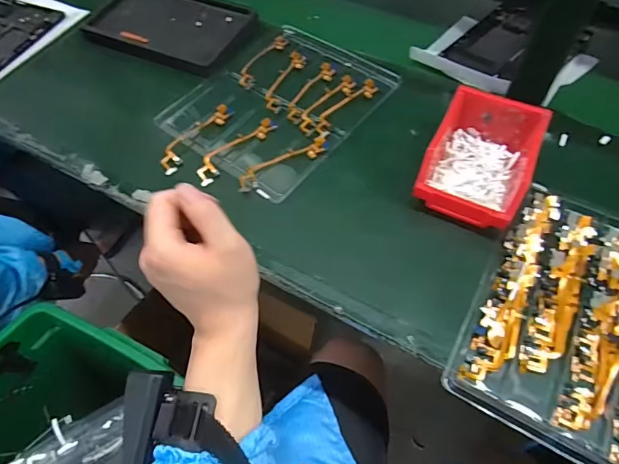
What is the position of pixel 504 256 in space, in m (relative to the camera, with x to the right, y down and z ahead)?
(0.208, 0.026, 0.456)

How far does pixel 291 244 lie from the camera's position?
0.470 meters

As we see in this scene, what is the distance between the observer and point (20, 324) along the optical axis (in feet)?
1.887

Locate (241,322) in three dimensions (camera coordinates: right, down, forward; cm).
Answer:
(-4.8, 6.5, 30.4)

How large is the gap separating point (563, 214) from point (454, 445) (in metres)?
0.697

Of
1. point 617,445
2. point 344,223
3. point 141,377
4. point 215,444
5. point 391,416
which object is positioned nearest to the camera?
point 215,444

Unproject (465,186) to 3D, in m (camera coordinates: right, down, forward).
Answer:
(0.182, -0.053, 0.498)

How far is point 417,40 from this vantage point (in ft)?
2.435

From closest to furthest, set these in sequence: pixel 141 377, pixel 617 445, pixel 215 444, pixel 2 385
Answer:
pixel 215 444 → pixel 141 377 → pixel 617 445 → pixel 2 385

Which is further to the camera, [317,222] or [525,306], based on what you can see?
[317,222]

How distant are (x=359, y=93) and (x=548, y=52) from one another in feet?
0.768

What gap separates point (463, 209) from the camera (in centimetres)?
46.6

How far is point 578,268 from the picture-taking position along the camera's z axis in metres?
0.442

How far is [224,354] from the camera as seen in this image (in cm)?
29.6

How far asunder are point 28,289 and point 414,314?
0.572 m

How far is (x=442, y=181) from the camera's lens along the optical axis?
0.505 metres

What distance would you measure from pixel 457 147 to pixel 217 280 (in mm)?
383

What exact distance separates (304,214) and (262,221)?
49mm

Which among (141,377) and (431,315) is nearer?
(141,377)

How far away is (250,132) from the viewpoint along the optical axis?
57.0 cm

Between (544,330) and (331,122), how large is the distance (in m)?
0.351

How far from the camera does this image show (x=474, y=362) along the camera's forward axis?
394 millimetres

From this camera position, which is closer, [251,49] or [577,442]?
[577,442]
